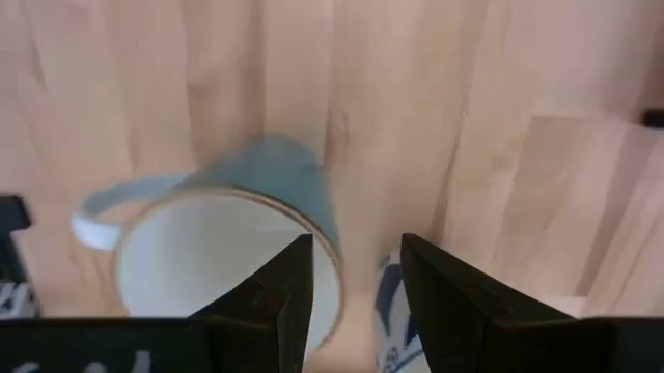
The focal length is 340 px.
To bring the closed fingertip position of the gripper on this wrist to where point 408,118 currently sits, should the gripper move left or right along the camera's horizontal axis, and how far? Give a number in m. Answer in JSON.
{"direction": "right", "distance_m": 0.043}

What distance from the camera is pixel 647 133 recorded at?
232mm

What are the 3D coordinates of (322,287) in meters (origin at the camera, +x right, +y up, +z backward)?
(-0.003, -0.041, -0.137)

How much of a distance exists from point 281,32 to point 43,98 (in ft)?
0.56

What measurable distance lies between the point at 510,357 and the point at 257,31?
0.693 ft

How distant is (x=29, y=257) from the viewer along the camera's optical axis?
277 mm

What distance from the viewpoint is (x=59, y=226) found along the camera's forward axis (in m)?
0.26

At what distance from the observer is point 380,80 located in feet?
0.72

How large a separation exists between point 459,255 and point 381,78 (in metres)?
0.16

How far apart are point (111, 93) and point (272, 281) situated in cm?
21.9

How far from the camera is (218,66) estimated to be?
215 mm

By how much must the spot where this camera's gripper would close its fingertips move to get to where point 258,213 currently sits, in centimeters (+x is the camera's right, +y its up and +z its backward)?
(-3.7, 0.9, -1.7)

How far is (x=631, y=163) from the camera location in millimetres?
241

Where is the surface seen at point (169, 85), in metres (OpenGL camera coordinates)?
(-0.106, 0.068, -0.220)

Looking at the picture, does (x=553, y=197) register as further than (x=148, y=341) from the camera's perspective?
Yes

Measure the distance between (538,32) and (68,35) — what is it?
0.29 metres

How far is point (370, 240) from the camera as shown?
0.876ft

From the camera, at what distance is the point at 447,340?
0.243ft

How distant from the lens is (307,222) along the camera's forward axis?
12.8cm

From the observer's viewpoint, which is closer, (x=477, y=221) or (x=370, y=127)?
(x=370, y=127)

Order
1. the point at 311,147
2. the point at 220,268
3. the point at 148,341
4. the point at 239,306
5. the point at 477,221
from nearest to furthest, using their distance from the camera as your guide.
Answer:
1. the point at 148,341
2. the point at 239,306
3. the point at 220,268
4. the point at 311,147
5. the point at 477,221

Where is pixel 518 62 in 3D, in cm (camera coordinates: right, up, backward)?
(12.1, 8.1, -21.4)

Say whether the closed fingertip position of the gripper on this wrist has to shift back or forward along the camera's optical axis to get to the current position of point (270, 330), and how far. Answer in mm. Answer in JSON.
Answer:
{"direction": "back", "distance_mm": 54}

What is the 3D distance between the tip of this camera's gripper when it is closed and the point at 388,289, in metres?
0.17

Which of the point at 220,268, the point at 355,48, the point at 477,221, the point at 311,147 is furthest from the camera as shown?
the point at 477,221

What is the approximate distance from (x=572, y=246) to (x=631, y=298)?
0.09m

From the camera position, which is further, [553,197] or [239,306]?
[553,197]
